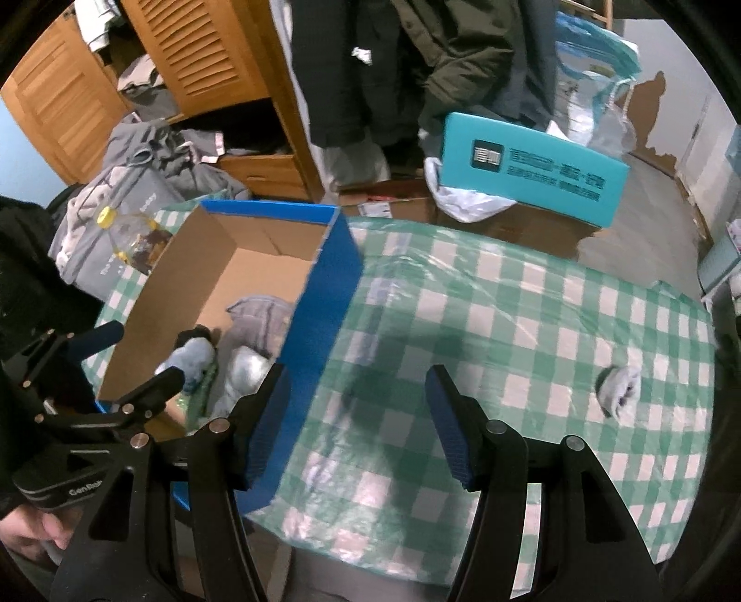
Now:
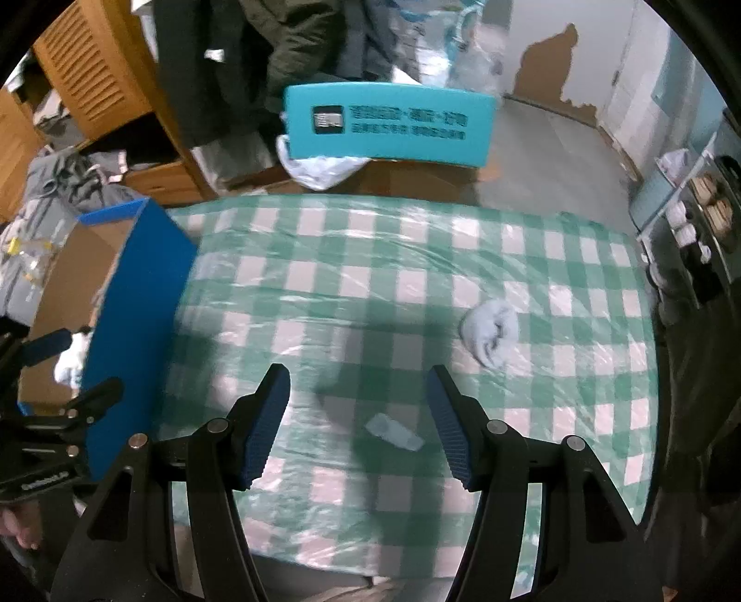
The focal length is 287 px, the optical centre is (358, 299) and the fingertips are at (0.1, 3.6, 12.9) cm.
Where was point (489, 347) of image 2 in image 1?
[618, 403]
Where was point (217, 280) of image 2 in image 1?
[395, 310]
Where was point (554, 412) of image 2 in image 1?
[642, 458]
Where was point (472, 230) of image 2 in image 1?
[613, 299]
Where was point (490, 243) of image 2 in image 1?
[623, 313]
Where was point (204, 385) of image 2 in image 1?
[376, 419]
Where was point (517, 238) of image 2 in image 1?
[640, 310]
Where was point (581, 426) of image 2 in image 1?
[655, 471]
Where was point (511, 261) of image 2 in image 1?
[635, 330]
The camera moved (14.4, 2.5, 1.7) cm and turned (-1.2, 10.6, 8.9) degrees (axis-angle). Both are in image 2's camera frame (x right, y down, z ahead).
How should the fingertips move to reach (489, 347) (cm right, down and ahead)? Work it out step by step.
Same point in image 1: (618, 403)
Lens distortion: too large to triangulate
Depth ~ 23.8 cm
Right of the camera ~ 11.8 cm
Down from the camera ~ 4.4 cm
From the fingertips = (right, down, depth) - fingertips = (11.8, 4.4, 23.8) - (0.1, 3.6, 12.9) = (11.7, 0.8, 10.9) cm
Would the fingertips close on that exact spot? no
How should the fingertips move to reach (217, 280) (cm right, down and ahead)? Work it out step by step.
Same point in image 1: (395, 310)
Lens distortion: too large to triangulate
Depth ~ 29.7 cm
Right of the camera ~ -16.1 cm
Down from the camera ~ -2.2 cm
From the fingertips = (right, down, depth) - fingertips = (-16.1, -2.2, 29.7) - (0.1, 3.6, 12.9) = (-16.2, -5.8, 16.8) cm
Would the fingertips close on that exact spot? no
